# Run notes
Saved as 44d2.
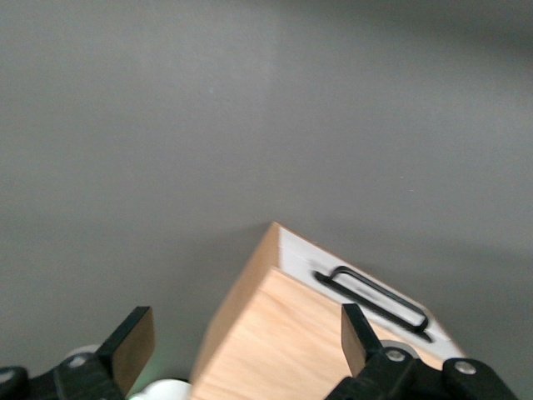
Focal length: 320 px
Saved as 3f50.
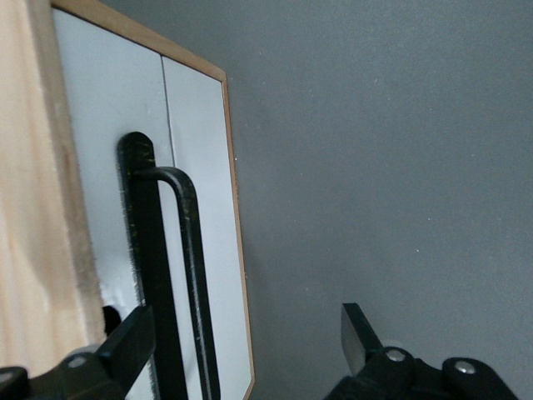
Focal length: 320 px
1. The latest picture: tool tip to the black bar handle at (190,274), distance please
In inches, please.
approx 1.9 inches
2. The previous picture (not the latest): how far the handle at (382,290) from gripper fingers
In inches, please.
I'd put it at 13.3 inches.
